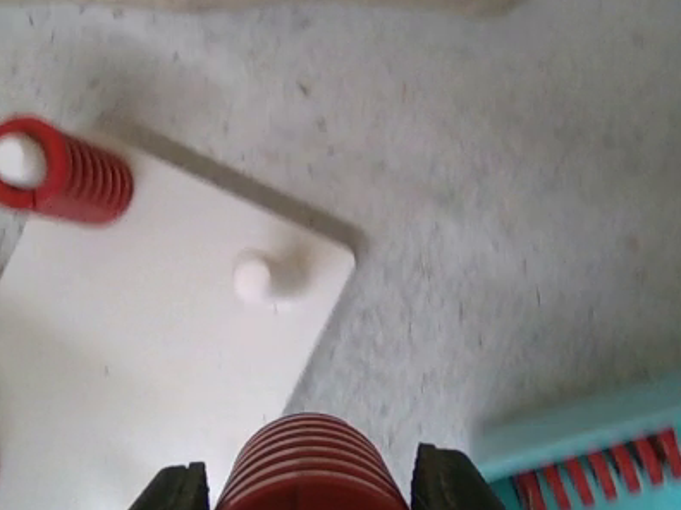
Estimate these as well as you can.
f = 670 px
Prompt: distance from camera to the point at (389,330)?
Response: 248 mm from the camera.

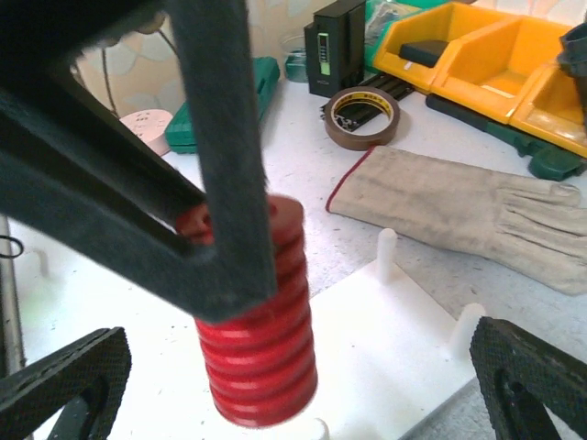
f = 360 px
Prompt: distance from camera to the point at (17,298)?
Response: 351 mm from the camera.

